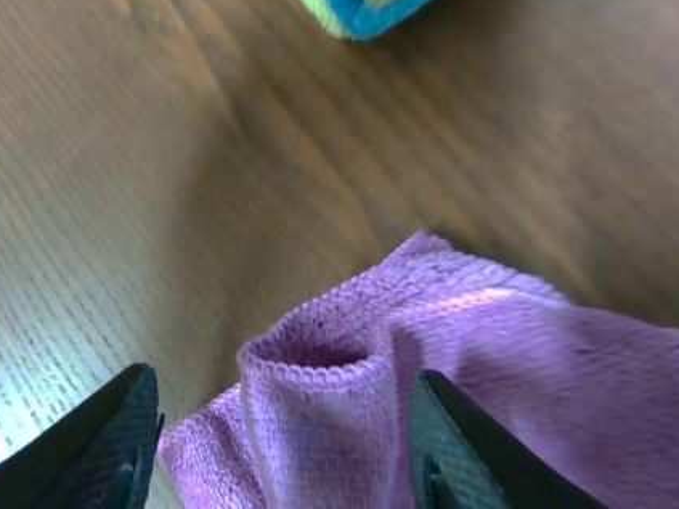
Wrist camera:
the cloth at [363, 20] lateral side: right
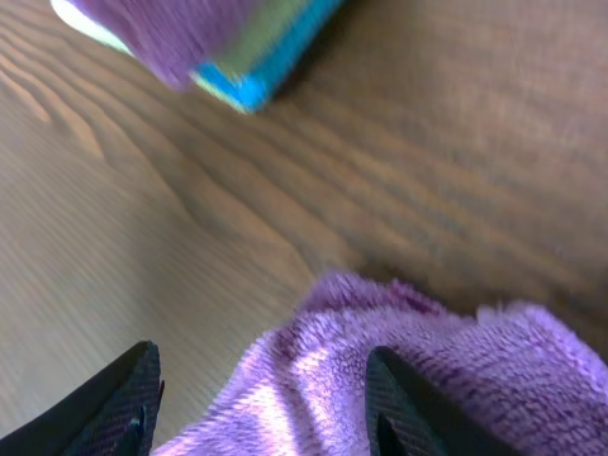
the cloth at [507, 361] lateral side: right
